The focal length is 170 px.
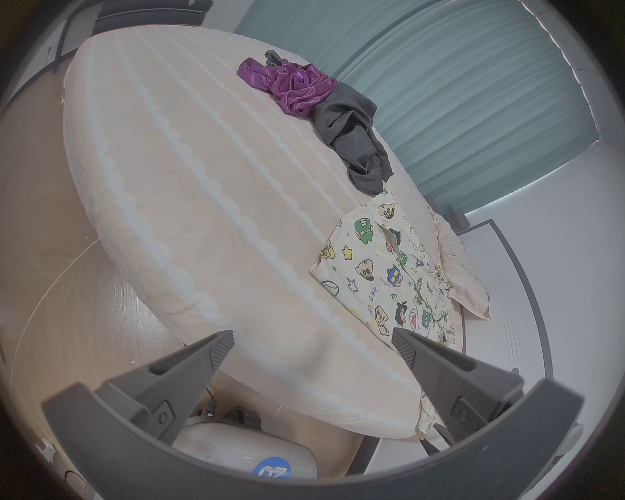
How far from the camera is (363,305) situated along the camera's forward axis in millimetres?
219

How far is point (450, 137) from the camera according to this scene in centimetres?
99.6

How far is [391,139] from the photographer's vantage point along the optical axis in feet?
4.06

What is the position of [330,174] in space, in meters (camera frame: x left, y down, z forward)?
(-0.035, -0.144, 0.304)

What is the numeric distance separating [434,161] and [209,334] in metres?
1.82

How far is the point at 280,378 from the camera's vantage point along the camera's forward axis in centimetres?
13.3

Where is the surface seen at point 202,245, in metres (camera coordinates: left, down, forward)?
(0.092, -0.003, 0.126)

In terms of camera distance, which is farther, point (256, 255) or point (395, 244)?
point (395, 244)

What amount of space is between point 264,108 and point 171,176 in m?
0.25

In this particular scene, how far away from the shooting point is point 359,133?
0.35 metres

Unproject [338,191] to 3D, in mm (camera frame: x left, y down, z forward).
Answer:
(-49, -107, 299)

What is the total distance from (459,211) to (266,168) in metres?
1.90

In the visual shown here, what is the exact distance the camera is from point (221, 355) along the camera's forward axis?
0.265 feet

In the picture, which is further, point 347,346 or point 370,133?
point 370,133

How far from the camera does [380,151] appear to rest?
431mm

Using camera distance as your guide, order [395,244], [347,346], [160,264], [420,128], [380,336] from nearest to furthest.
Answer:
[160,264] → [347,346] → [380,336] → [395,244] → [420,128]

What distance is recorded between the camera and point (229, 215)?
5.86 inches

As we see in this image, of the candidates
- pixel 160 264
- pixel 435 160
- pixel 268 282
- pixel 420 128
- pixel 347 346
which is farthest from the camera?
pixel 435 160

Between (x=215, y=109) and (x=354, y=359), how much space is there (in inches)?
15.42

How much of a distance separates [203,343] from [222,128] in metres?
0.24

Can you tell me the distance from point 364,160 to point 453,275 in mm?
654

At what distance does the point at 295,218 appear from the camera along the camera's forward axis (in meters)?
0.20

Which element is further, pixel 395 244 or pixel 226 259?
pixel 395 244
